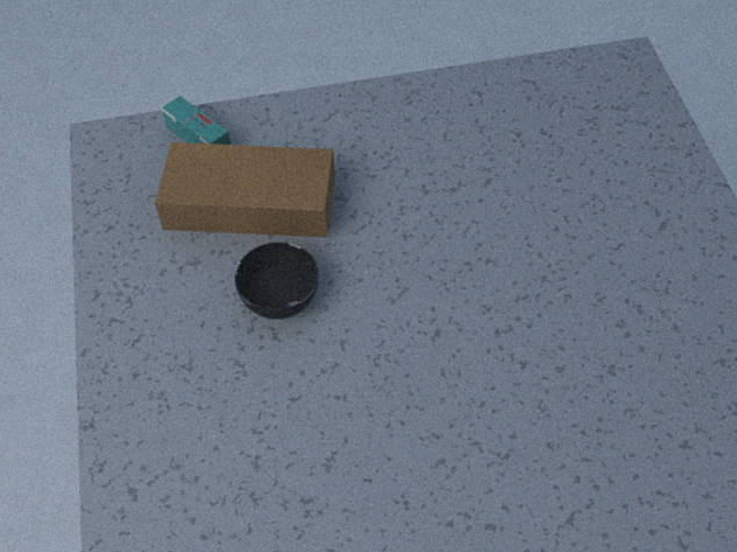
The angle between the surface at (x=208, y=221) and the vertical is 0°.
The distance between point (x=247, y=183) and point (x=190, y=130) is 4.2 inches.
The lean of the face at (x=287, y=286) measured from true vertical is 90°.
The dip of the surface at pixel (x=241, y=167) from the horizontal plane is 0°.
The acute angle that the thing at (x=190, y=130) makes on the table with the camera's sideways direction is 44°.
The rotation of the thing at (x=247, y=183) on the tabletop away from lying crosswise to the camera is 4°.
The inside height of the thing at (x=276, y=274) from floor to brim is 1.0 inches.
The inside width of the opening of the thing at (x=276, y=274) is 2.9 inches.
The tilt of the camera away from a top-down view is 36°.
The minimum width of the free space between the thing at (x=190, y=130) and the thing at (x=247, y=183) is 0.4 inches.
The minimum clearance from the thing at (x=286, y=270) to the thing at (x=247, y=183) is 1.2 inches.
